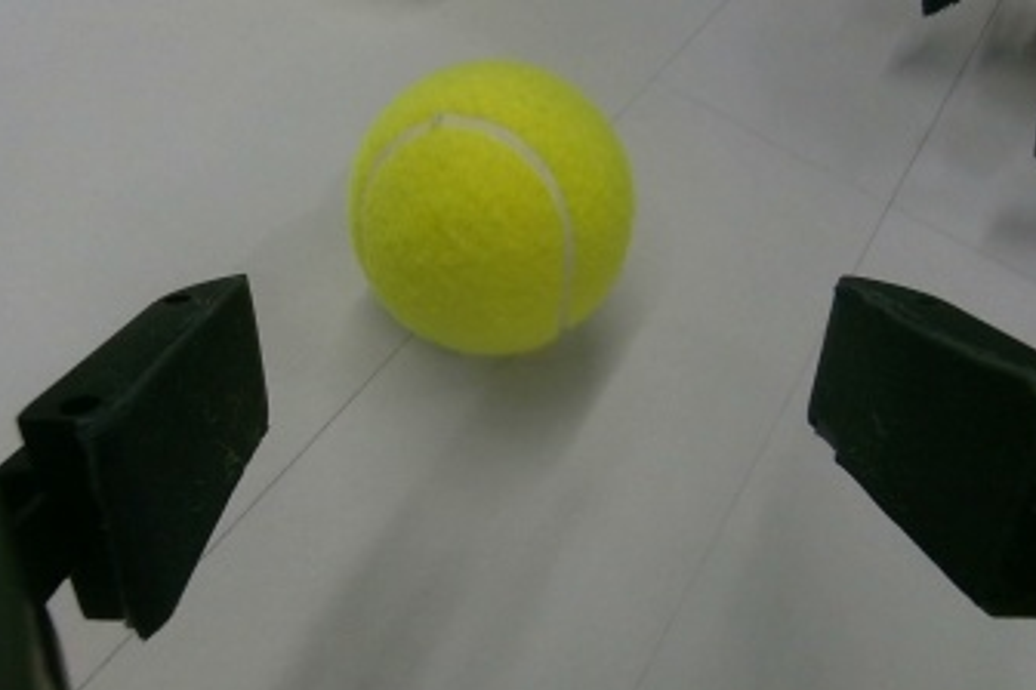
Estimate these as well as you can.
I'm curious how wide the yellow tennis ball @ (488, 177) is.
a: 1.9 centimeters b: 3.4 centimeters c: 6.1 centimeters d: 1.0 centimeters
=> c
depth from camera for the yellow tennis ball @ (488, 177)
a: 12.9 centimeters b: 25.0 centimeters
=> a
